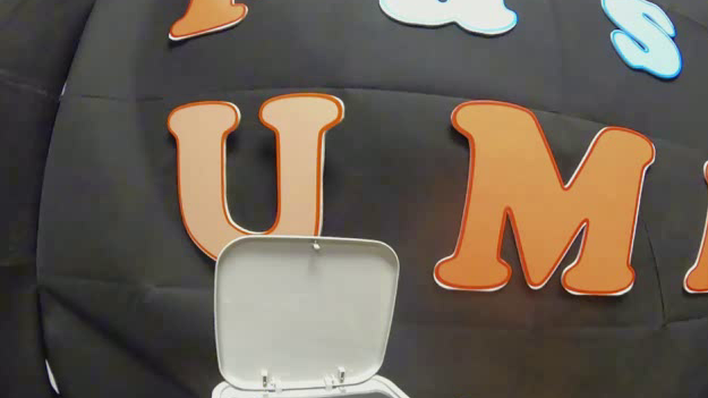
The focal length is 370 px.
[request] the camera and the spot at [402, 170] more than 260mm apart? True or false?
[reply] True
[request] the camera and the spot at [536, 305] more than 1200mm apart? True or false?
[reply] False
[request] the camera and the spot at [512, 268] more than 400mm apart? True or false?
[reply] True
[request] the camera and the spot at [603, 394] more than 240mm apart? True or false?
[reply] True
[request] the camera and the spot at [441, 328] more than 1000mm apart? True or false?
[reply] False
